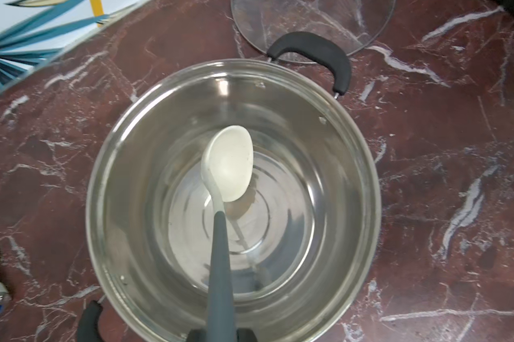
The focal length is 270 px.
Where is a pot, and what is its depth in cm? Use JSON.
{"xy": [135, 178], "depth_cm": 30.2}
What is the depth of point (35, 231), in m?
0.39
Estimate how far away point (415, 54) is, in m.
0.38
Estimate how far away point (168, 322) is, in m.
0.24
